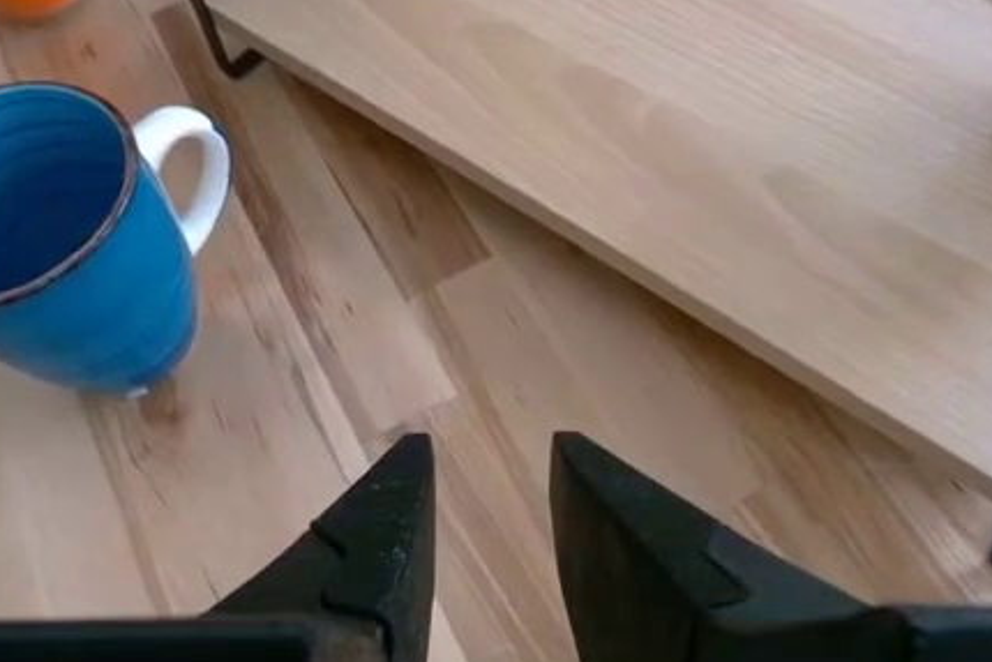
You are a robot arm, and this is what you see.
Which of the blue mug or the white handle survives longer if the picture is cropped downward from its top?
The blue mug

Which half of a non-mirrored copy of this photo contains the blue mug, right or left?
Left

